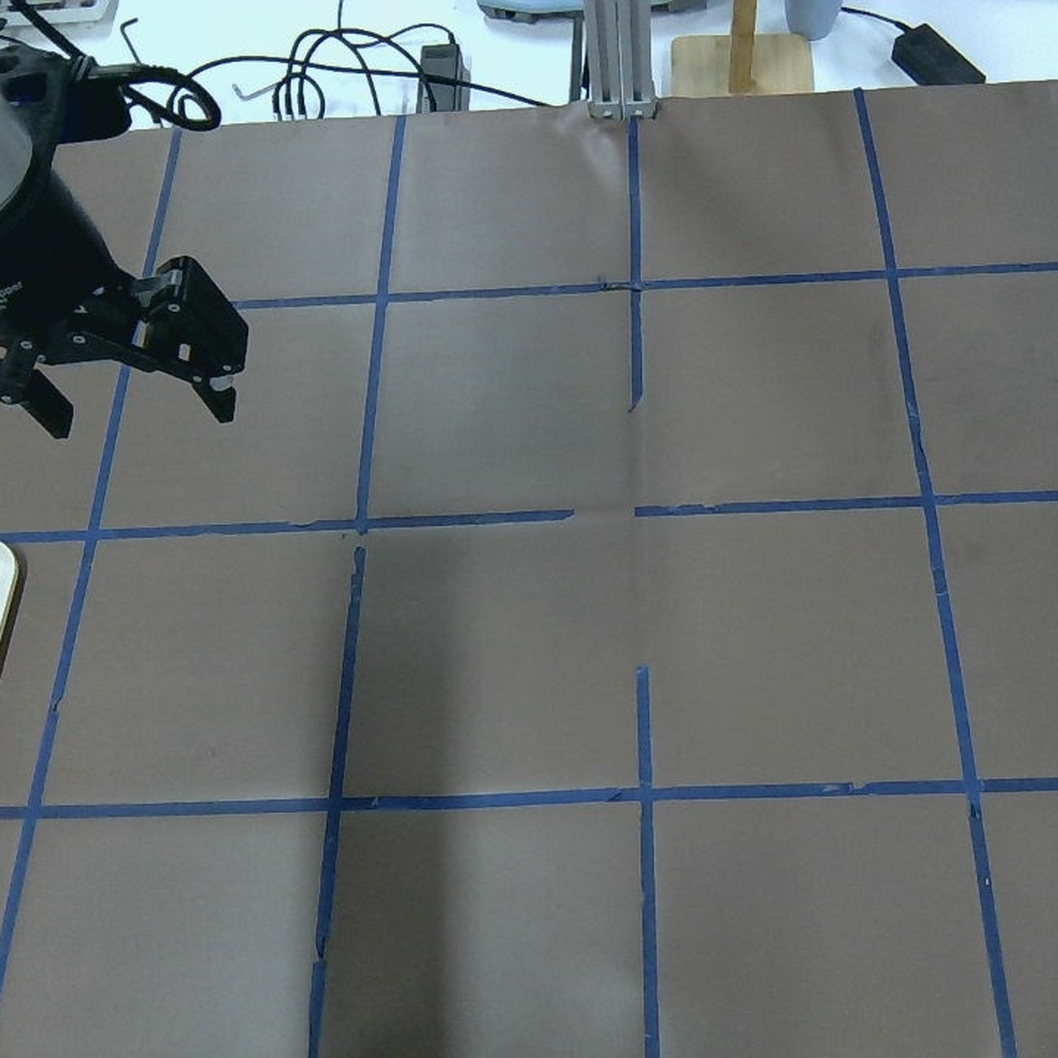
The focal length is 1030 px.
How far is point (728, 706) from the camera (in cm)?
80.8
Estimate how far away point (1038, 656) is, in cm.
81.2
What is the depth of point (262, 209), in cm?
104.5
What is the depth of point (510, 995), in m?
0.73
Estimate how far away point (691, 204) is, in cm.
102.0
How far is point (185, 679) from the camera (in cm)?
83.9
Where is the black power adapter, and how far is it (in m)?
(929, 59), 1.156 m
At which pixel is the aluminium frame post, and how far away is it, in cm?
(617, 34), 97.3 cm
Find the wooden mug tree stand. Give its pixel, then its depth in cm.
(744, 60), 114.1 cm
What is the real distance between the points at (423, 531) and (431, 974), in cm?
35.4
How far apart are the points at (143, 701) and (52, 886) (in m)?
0.15
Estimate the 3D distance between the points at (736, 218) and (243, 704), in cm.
63.7
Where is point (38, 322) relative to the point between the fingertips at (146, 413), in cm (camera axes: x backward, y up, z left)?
12.1, 2.6, -1.0
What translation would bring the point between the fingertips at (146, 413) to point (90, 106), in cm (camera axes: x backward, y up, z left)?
9.8, 12.9, -2.0
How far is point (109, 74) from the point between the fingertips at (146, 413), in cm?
17.6
